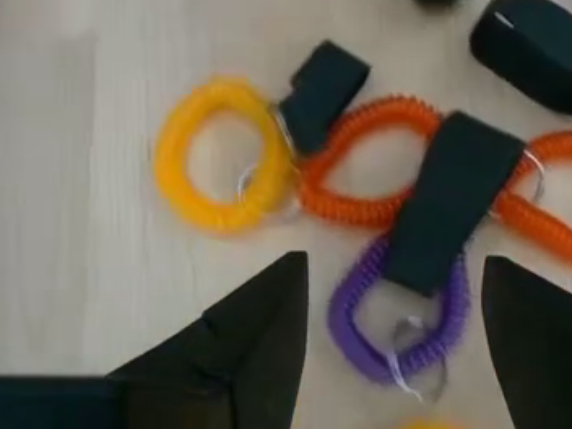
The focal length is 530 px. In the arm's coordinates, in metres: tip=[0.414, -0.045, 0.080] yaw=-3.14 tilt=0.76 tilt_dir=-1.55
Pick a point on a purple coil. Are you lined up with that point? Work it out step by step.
Purple coil: pixel (398, 312)
Where the gripper would land if lowered vertically: (377, 340)
Offset right in the picture ≈ 0.008 m
Offset up in the picture ≈ 0.009 m
Picture right, in the arm's axes = (cos(yaw), sin(yaw)) = (cos(-3.14), sin(-3.14)) = (-1.000, -0.002)
Picture up, in the arm's axes = (-sin(yaw), cos(yaw)) = (0.002, -1.000)
Move = offset right × picture right + offset up × picture up = 0.008 × (-1.000, -0.002) + 0.009 × (0.002, -1.000) = (-0.008, -0.009) m
Target = tip + move = (0.414, -0.045) + (-0.008, -0.009) = (0.406, -0.054) m
Distance to move = √((-0.008)² + (-0.009)²) = 0.012 m
Lined up (within 0.02 m)? 0.012 < 0.02, so yes
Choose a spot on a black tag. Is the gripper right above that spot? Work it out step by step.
Black tag: pixel (446, 200)
Where the gripper would land if lowered vertically: (377, 340)
Offset right in the picture ≈ 0.023 m
Offset up in the picture ≈ 0.042 m
Picture right, in the arm's axes = (cos(yaw), sin(yaw)) = (cos(-3.14), sin(-3.14)) = (-1.000, -0.002)
Picture up, in the arm's axes = (-sin(yaw), cos(yaw)) = (0.002, -1.000)
Move = offset right × picture right + offset up × picture up = 0.023 × (-1.000, -0.002) + 0.042 × (0.002, -1.000) = (-0.023, -0.042) m
Target = tip + move = (0.414, -0.045) + (-0.023, -0.042) = (0.391, -0.087) m
Distance to move = √((-0.023)² + (-0.042)²) = 0.048 m
Lined up (within 0.02 m)? 0.048 ≥ 0.02, so no
